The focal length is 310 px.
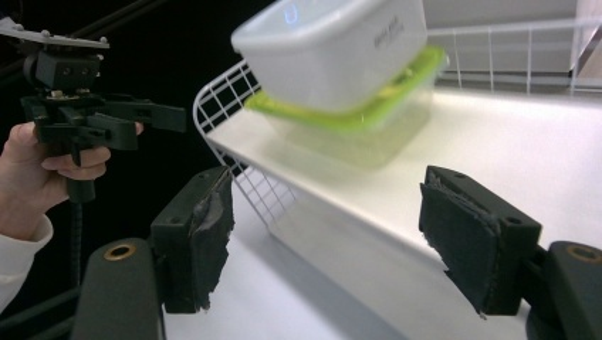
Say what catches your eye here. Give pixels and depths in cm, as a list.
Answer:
- white tub (334,54): 18.3 cm

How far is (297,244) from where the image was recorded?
0.450m

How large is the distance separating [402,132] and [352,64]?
0.071 m

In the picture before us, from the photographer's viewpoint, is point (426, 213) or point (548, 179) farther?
point (548, 179)

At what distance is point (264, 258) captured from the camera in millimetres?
474

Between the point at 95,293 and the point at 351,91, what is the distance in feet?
0.576

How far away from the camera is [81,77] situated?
11.16 inches

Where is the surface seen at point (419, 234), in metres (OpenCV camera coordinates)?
(0.069, 0.037, 0.178)

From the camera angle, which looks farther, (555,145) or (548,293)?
(555,145)

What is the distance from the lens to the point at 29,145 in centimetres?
27.0

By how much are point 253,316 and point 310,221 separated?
0.154 metres

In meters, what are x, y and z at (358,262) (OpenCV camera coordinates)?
(0.074, 0.116, 0.387)

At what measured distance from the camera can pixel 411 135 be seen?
238 millimetres

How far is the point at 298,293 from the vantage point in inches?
15.97

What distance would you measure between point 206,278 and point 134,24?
1179 millimetres

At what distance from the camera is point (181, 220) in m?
0.071

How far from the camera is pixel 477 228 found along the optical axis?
0.242ft

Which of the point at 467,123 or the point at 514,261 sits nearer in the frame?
the point at 514,261
